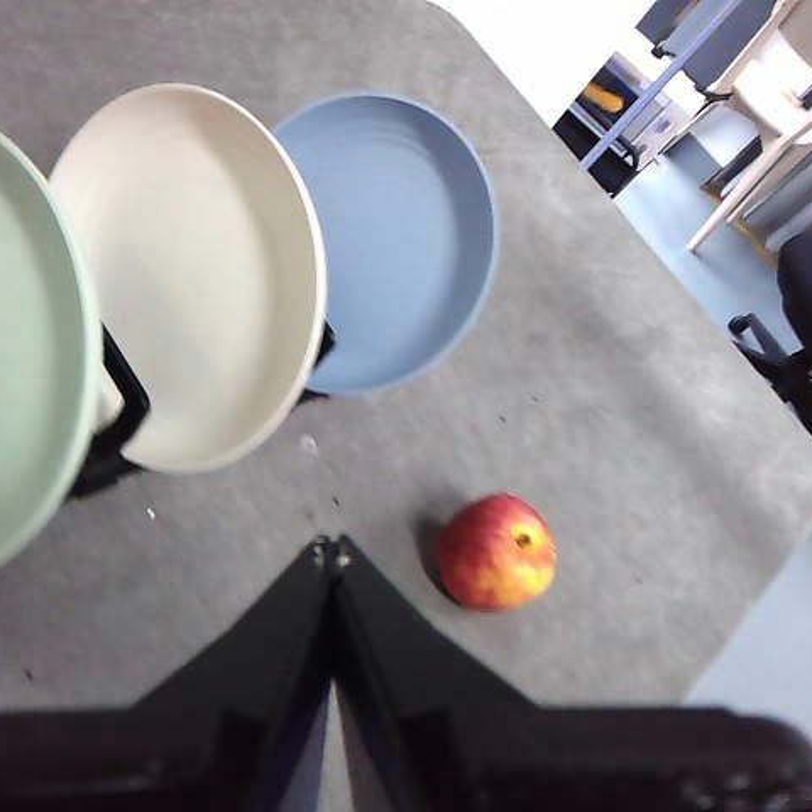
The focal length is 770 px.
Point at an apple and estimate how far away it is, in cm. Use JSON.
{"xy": [496, 548], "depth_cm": 48.4}
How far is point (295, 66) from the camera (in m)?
0.786
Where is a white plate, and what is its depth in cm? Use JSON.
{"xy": [185, 202], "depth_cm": 41.0}
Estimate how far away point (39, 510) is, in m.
0.309
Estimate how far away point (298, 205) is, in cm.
36.2
